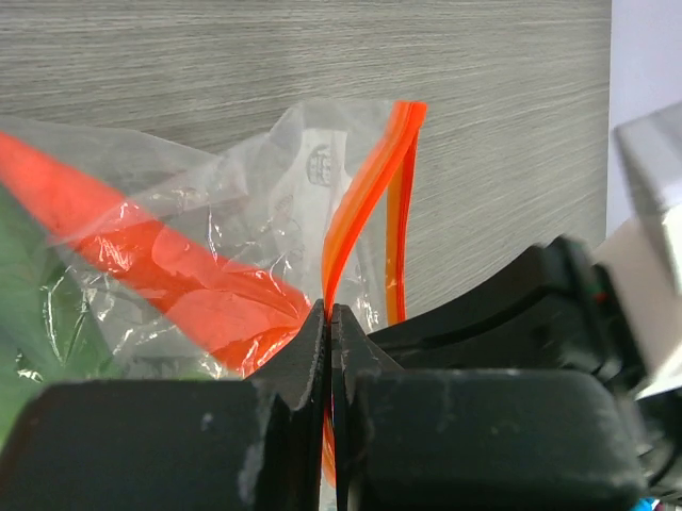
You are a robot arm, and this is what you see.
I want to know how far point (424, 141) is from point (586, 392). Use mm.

358

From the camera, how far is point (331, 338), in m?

0.116

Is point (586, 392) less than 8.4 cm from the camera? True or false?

True.

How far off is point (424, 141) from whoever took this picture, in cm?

36.9

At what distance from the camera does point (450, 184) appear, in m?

0.398

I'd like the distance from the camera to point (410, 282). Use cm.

38.3

